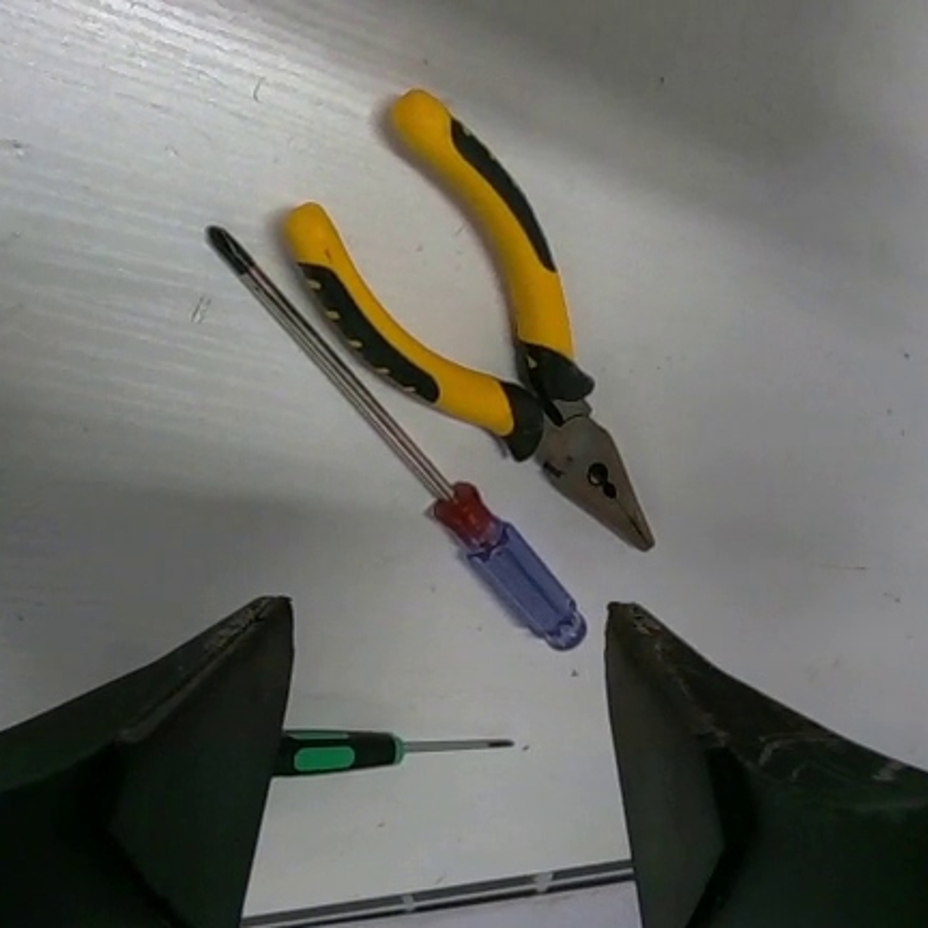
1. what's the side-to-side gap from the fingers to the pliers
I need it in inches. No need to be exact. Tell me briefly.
About 1 inch to the right, I think.
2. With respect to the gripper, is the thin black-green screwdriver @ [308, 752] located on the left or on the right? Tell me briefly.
Should be left.
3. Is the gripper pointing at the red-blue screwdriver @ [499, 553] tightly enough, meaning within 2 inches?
No.
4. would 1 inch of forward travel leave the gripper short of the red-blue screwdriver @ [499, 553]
Yes.
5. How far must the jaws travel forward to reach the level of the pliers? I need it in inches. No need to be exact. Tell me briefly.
4 inches in the pointing direction.
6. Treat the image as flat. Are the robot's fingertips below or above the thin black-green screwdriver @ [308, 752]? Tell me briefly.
In the image, the robot's fingertips are above the thin black-green screwdriver @ [308, 752].
